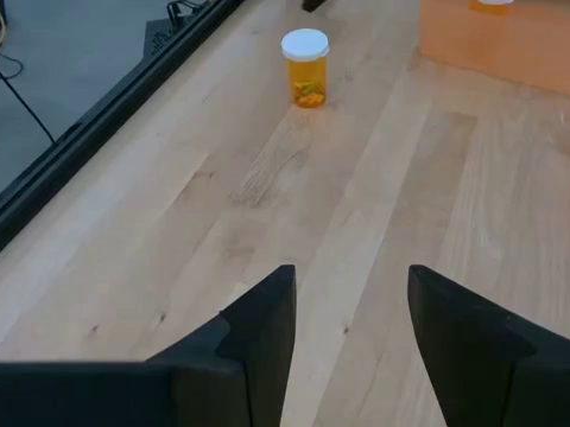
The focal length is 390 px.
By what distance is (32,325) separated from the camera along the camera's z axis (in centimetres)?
30.7

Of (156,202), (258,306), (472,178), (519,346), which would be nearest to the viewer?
(519,346)

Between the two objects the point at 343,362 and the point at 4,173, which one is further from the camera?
the point at 4,173

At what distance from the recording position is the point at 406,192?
0.335m

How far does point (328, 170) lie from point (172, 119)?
0.599 feet

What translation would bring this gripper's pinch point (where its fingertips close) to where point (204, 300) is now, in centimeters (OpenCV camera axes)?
(-8.1, 4.7, 19.3)

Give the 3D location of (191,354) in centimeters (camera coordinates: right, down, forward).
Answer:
(-1.5, 2.2, 6.2)

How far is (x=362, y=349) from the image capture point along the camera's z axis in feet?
0.869

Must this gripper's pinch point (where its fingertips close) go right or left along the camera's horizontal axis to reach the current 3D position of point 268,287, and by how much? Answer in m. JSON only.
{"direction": "left", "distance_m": 0.023}

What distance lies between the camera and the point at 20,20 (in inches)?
89.63

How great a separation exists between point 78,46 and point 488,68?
2.216 metres

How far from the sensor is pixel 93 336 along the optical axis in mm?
296

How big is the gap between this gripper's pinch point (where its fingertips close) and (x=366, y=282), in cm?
19.2

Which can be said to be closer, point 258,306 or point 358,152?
point 258,306

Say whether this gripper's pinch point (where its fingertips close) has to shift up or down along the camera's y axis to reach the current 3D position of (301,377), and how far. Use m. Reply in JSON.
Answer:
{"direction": "down", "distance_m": 0.092}

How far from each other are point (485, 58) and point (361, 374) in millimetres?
349

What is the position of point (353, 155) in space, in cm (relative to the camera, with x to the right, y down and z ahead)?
(6.6, -5.5, 36.6)

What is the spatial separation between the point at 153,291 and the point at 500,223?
0.288 meters

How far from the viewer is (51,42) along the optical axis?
6.977 feet

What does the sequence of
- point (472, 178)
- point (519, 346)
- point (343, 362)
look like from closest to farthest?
point (519, 346)
point (343, 362)
point (472, 178)

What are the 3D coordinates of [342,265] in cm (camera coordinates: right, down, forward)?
(4.6, 4.1, 30.4)

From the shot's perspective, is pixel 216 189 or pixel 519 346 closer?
pixel 519 346

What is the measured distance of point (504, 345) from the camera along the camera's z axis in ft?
0.193

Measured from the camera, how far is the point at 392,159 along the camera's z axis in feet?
1.174

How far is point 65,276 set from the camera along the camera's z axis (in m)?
0.329

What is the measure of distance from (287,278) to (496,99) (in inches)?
15.38

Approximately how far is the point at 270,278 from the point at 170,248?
9.87 inches
